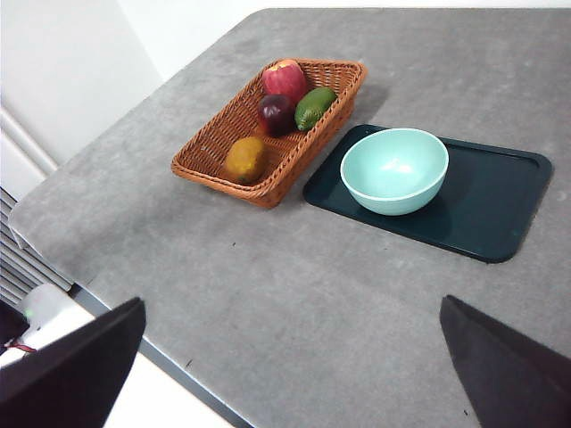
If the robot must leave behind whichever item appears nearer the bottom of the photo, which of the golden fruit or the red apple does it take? the red apple
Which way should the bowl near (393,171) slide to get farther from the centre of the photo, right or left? right
